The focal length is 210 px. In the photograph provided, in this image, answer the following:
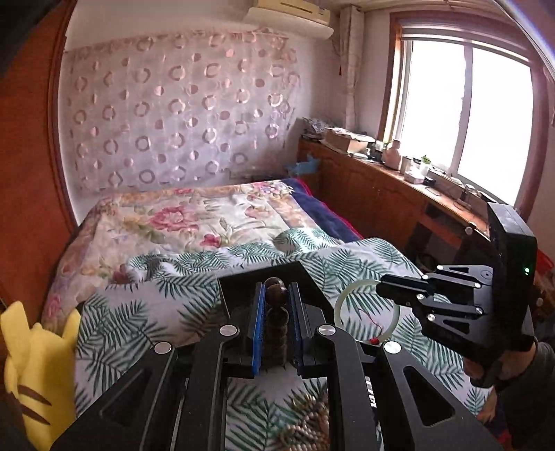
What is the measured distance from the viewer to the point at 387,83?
4.595 feet

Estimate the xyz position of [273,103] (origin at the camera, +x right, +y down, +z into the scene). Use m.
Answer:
(-0.032, -1.302, 1.806)

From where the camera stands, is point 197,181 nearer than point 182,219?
No

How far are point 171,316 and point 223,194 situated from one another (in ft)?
3.68

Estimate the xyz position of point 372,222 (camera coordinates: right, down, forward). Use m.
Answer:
(0.736, -0.108, 1.528)

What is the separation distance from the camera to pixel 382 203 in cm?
140.8

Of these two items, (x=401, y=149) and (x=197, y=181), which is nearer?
(x=401, y=149)

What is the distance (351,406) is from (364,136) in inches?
79.08

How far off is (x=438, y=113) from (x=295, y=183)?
1428 millimetres

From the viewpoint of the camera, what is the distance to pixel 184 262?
74.9cm

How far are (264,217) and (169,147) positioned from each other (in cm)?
128.3

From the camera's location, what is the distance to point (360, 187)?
5.144 feet

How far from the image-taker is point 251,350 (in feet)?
0.23

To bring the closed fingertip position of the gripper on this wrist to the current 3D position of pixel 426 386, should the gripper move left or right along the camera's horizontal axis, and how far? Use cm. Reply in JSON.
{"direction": "right", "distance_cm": 4.9}

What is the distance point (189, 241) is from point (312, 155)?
1.61m

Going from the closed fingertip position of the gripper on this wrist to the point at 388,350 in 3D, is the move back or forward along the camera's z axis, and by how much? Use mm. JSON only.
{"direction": "back", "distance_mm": 69}

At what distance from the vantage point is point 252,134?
1.92 meters

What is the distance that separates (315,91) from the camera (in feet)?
6.23

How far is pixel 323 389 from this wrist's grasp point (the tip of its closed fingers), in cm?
18.7

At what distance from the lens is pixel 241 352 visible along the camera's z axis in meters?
0.07

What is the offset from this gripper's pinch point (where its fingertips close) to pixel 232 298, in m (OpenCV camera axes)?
(-0.060, 0.050, 0.148)

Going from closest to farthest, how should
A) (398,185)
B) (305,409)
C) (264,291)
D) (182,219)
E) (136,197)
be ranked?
(264,291), (305,409), (182,219), (136,197), (398,185)

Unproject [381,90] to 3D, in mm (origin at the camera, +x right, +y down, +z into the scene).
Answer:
(986, -1376, 1492)

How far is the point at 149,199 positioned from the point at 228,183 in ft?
3.52

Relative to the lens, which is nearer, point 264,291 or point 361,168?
point 264,291

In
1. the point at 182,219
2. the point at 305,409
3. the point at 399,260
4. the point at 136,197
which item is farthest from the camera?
the point at 136,197

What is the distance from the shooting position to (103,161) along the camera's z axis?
138.6 cm
